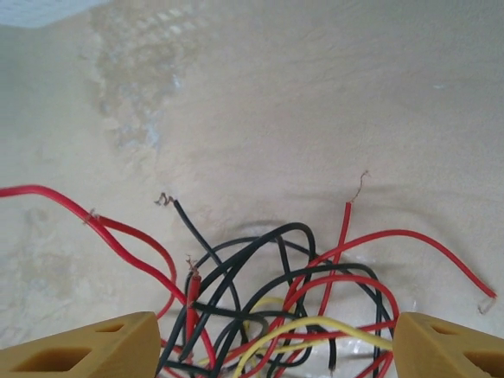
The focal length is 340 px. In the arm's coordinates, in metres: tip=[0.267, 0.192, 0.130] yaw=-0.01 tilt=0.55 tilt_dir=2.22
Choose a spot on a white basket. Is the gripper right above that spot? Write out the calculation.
White basket: at (20, 13)
Going straight down, the gripper lands at: (349, 254)
Error right in the picture ≈ -0.225 m
Error up in the picture ≈ 0.166 m
Picture right, in the arm's axes = (cos(yaw), sin(yaw)) = (cos(-0.01), sin(-0.01)) = (1.000, -0.010)
Picture up, in the arm's axes = (-sin(yaw), cos(yaw)) = (0.010, 1.000)
Move = error right × picture right + error up × picture up = -0.225 × (1.000, -0.010) + 0.166 × (0.010, 1.000) = (-0.223, 0.168) m
Target = tip + move = (0.267, 0.192) + (-0.223, 0.168) = (0.044, 0.360) m
Length of the move = √((-0.223)² + 0.168²) = 0.279 m
Lined up (within 0.02 m)? 0.279 ≥ 0.02, so no
